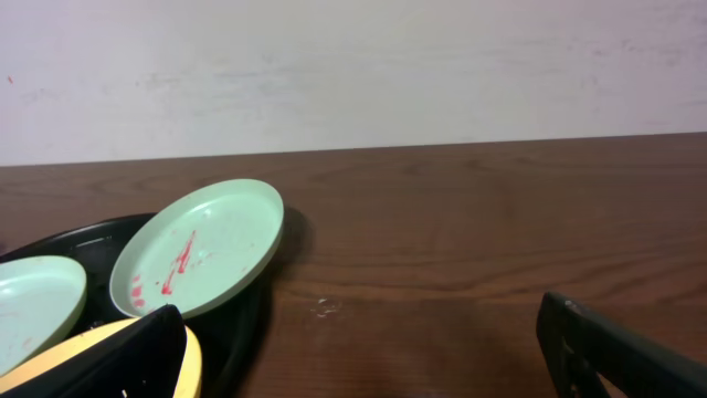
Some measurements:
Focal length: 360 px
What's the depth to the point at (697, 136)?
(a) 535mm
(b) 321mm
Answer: (a) 535mm
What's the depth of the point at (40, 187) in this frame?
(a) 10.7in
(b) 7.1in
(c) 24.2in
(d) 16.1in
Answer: (c) 24.2in
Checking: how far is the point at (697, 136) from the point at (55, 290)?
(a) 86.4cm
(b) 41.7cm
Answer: (a) 86.4cm
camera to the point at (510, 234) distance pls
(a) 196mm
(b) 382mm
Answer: (b) 382mm
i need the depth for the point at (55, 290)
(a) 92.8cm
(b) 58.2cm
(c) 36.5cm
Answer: (c) 36.5cm
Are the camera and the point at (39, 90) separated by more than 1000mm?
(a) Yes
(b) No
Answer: (b) No
